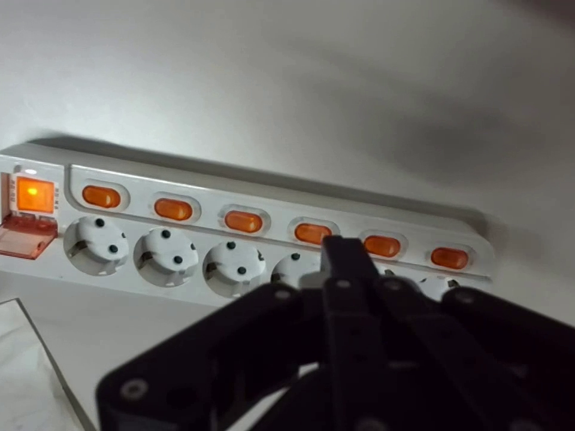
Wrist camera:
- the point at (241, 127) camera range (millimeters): 278
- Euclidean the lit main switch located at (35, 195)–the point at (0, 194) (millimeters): 18
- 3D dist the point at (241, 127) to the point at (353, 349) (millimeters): 208
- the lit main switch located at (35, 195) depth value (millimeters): 252
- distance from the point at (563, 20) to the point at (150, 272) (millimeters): 289
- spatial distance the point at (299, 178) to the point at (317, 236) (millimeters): 46
